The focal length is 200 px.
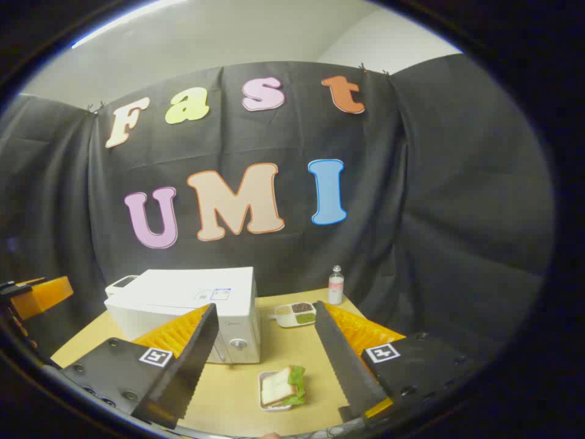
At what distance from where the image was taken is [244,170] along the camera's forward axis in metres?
0.744

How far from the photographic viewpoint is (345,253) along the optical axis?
87.7 centimetres

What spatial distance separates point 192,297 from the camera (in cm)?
41.5

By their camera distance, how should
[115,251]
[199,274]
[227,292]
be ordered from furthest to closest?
[115,251]
[199,274]
[227,292]

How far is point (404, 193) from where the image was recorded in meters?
0.873

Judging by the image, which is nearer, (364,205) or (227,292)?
(227,292)

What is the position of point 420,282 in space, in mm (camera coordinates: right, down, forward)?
(658, 343, 781)

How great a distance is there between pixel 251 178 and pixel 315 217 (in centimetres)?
31.9

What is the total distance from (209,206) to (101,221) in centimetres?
58.5

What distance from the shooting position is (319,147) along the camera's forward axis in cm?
78.4

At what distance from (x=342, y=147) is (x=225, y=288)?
76.8 cm

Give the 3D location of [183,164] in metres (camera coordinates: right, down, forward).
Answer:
(-0.443, -0.262, 0.697)

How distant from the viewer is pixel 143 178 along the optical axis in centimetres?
66.3

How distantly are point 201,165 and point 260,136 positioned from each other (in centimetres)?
27.7

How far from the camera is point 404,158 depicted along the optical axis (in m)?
0.831

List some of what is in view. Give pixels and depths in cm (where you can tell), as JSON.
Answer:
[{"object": "white microwave oven", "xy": [191, 305], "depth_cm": 38.2}, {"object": "sandwich", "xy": [283, 385]}, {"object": "wooden table", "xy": [233, 390]}, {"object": "small bottle", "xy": [336, 285], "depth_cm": 72.3}]

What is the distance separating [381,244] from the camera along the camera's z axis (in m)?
0.920

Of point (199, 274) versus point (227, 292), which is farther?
point (199, 274)
